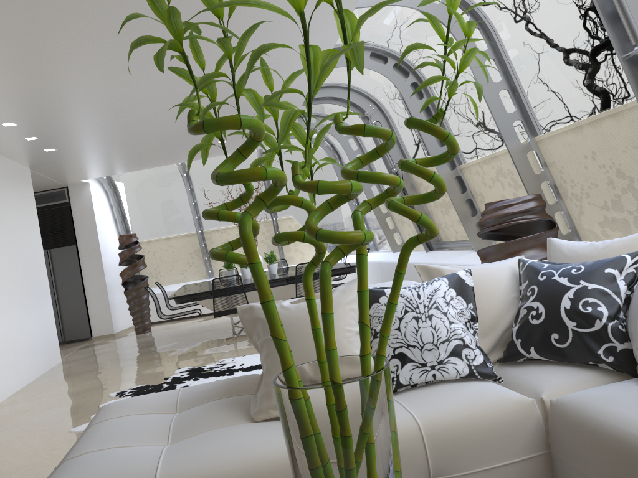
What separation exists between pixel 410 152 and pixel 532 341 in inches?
219

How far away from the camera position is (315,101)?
7.70m

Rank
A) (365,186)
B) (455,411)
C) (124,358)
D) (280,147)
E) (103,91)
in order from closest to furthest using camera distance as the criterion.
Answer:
(280,147), (455,411), (103,91), (124,358), (365,186)

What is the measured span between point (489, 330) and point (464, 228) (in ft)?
13.2

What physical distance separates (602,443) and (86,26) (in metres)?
3.93

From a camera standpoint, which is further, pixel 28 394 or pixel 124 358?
pixel 124 358

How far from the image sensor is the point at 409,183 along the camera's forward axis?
7.82 metres

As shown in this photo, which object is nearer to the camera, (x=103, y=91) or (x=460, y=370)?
(x=460, y=370)

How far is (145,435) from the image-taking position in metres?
2.30

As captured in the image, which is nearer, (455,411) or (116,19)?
(455,411)

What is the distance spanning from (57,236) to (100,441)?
9.00 m

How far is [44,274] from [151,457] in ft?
22.8

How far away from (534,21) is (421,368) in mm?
3251

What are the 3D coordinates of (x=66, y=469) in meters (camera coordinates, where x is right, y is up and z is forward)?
(-0.92, -0.84, 2.01)

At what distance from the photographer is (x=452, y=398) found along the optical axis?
6.90ft

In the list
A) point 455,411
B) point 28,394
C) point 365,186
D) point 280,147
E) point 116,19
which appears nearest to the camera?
point 280,147

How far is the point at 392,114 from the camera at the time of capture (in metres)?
7.63

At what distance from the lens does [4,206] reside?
694 centimetres

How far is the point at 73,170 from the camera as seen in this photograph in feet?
29.2

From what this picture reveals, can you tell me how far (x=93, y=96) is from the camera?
5383 mm

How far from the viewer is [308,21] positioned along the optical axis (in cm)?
443

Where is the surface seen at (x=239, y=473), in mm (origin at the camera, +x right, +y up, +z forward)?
(-264, -781, 1835)

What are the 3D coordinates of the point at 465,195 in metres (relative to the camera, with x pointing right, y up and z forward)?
(1.70, 0.50, 6.40)
